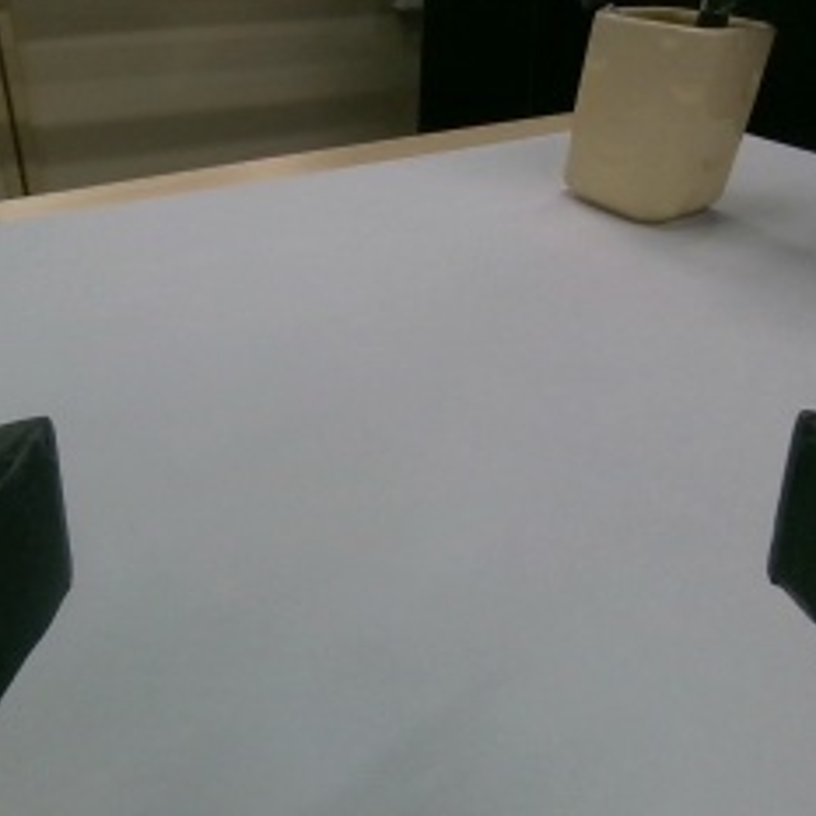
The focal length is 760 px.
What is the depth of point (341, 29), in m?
1.696
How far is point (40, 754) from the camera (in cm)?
16.8
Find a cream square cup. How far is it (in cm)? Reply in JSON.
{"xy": [670, 75], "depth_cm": 40.7}
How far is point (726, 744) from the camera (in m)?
0.177
